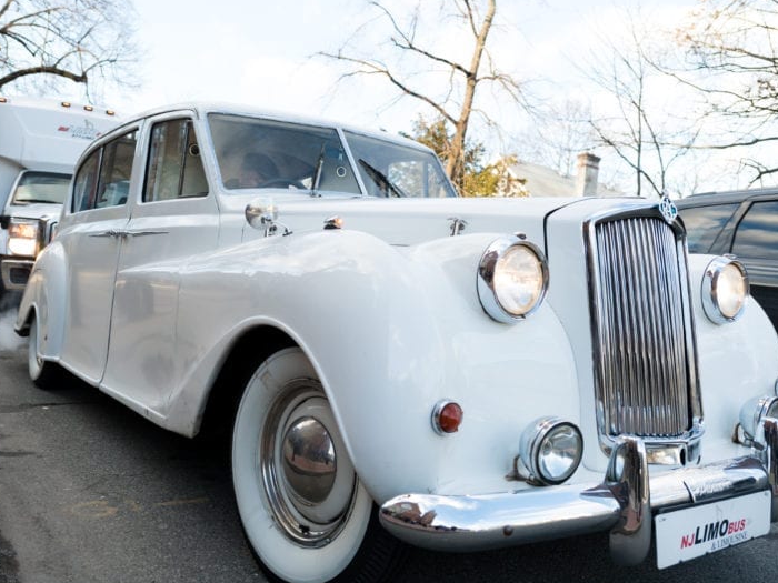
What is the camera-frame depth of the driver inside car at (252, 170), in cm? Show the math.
Opposite edges: (224, 176), (279, 174)
Real size across the line of sight ~ 27.9 cm
Size in the image = sqrt((279 - 224)**2 + (176 - 174)**2) = 55 px
Focal length ~ 780 px
Distance = focal length * real size / size in the image = 780 * 27.9 / 55 = 395.7 cm
